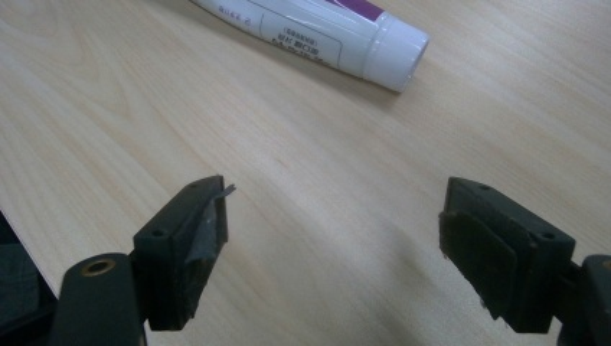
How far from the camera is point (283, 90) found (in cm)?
15.4

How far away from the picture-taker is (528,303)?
0.064 metres

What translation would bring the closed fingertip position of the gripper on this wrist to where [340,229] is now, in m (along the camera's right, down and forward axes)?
(0.006, 0.014, 0.014)

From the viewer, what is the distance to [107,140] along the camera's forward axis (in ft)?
0.470

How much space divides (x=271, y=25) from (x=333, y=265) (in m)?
0.115

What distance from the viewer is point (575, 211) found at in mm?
128

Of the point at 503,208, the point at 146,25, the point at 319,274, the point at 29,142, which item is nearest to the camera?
the point at 503,208

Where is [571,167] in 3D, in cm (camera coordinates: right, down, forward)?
(11.8, -0.3, 13.6)

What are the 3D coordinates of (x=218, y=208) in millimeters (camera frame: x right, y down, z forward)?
(-25, 10, 91)

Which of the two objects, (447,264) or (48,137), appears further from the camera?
(48,137)

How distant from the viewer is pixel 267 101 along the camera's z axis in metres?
0.151

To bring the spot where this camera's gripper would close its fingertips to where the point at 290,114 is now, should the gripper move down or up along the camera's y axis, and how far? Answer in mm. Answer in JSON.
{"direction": "up", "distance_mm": 36}

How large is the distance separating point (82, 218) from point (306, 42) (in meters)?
0.124

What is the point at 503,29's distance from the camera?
6.72 inches

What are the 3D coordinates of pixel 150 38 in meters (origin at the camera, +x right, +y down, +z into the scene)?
(-0.084, -0.074, 0.169)

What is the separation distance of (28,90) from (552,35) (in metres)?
0.276

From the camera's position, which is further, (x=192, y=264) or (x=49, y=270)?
(x=49, y=270)

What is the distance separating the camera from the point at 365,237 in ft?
0.409

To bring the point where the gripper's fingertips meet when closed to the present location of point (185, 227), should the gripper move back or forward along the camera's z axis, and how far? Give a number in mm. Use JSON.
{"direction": "back", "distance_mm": 43}

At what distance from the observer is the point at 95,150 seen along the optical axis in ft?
0.463

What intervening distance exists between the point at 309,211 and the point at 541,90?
0.430 feet

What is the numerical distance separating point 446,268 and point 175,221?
0.100 meters

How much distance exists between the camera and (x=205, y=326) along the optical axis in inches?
4.41

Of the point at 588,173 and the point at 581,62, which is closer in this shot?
the point at 588,173

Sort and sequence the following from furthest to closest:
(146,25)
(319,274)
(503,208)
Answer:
(146,25)
(319,274)
(503,208)

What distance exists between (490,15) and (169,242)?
0.664 feet

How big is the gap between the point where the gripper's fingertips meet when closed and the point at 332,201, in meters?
0.019
